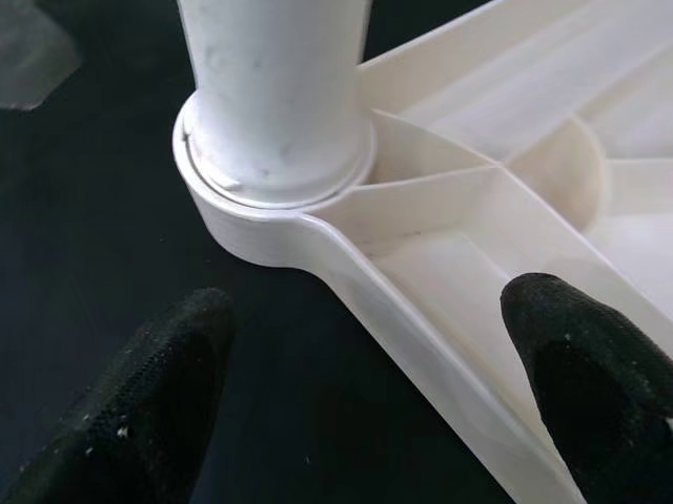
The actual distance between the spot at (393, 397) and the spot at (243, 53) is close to 110 millimeters.
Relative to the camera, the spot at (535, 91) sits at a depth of 212 millimeters.
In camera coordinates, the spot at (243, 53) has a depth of 94 millimeters.
